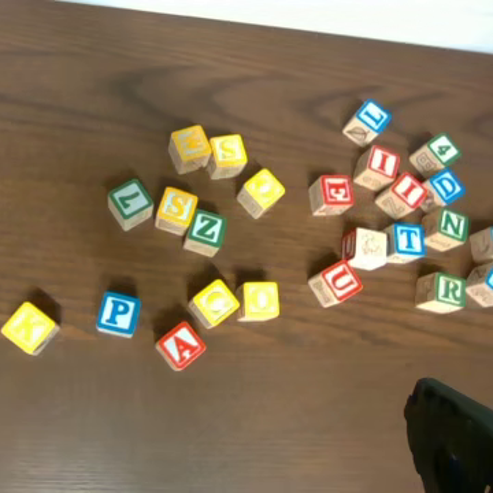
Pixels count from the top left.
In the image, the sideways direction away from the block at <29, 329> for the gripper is right.
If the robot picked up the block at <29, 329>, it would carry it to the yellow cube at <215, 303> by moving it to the right in the frame.
